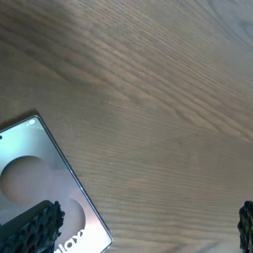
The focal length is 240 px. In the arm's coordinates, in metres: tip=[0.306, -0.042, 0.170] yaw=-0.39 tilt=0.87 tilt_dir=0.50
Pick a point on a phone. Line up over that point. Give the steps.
Phone: at (26, 181)
Where the gripper would land: (43, 189)
Error right in the image ≈ -0.016 m
Error up in the image ≈ 0.007 m
Image right, in the arm's axes = (cos(yaw), sin(yaw)) = (cos(-0.39), sin(-0.39)) = (0.925, -0.380)
Image up, in the arm's axes = (-sin(yaw), cos(yaw)) = (0.380, 0.925)
Move = error right * image right + error up * image up = -0.016 * (0.925, -0.380) + 0.007 * (0.380, 0.925) = (-0.012, 0.013) m
New position = tip + move = (0.306, -0.042) + (-0.012, 0.013) = (0.294, -0.029) m
Length of the move = sqrt((-0.012)^2 + 0.013^2) = 0.018 m
Lined up already (within 0.02 m)? 0.018 < 0.02, so yes
